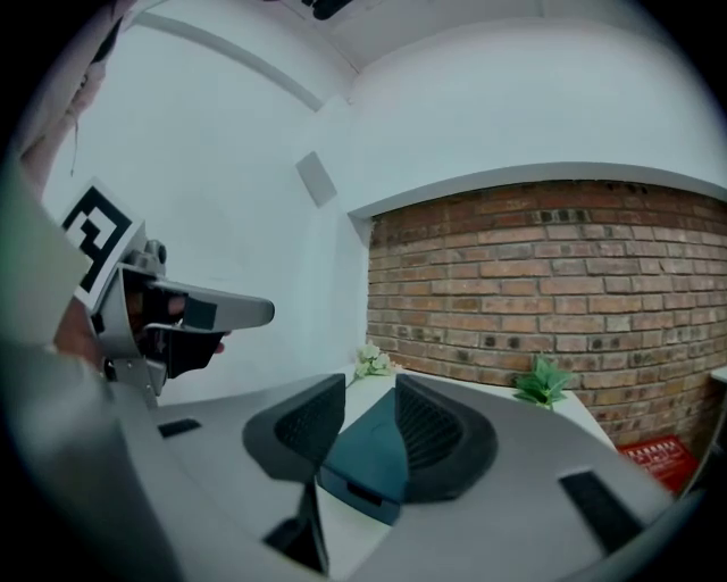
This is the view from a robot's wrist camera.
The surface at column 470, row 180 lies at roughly 17.6in from the camera.
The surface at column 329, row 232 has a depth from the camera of 27.2in.
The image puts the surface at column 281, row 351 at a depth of 23.9in.
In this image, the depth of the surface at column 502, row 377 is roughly 17.0in.
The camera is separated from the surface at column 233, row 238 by 19.2in.
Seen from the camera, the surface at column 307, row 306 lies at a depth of 28.0in.
